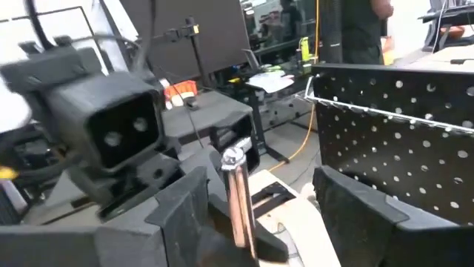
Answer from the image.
What gripper opening do I need for the slim silver shaft?
I'd say 1.0 cm.

Could you tell me how long the slim silver shaft is in the real world?
About 4.7 cm.

How far away from the viewer does the slim silver shaft sit?
That's 11.1 cm.

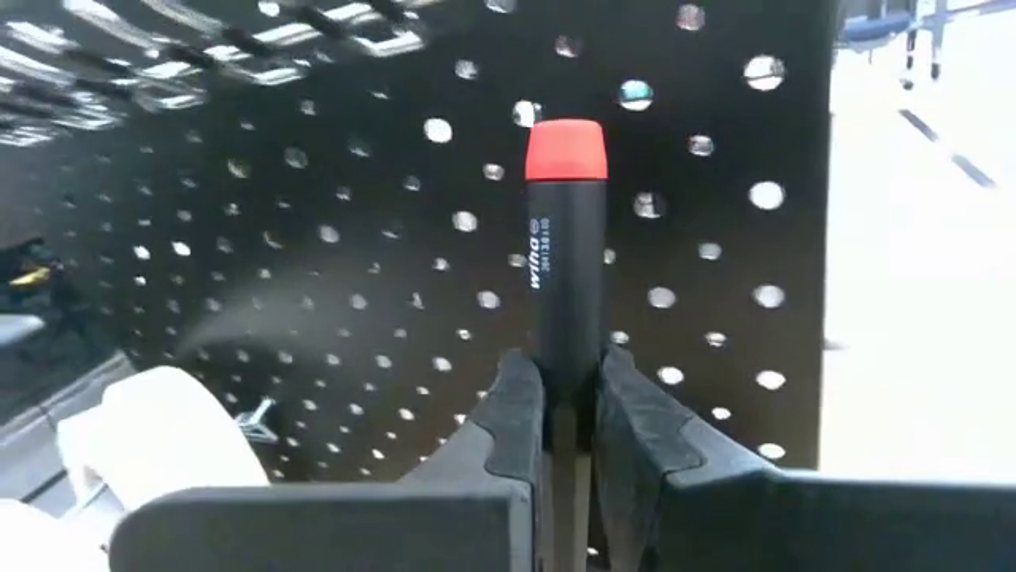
What gripper opening do I need for the red cap?
I'd say 1.4 cm.

How far away from the viewer does the red cap sit?
That's 9.4 cm.

